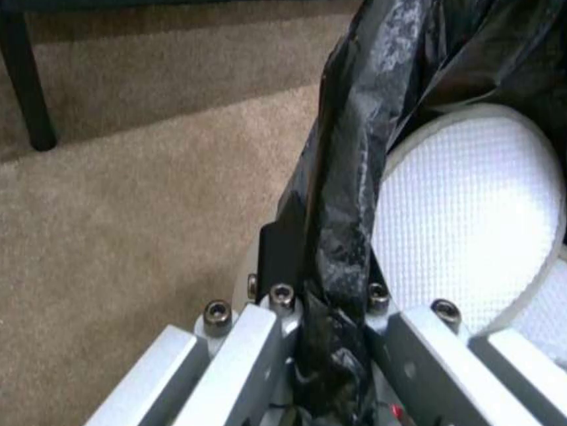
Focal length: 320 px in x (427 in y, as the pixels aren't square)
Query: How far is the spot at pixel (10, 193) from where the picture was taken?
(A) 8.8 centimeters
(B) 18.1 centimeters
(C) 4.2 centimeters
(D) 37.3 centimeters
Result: D
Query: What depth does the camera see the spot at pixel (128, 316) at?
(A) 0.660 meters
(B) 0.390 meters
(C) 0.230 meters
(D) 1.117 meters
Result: B
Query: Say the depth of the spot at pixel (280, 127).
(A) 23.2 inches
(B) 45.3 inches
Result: A
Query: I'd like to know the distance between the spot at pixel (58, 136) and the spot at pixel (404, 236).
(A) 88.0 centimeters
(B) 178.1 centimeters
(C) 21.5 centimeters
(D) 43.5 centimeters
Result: D
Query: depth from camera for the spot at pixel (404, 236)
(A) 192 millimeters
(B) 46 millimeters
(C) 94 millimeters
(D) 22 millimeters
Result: A
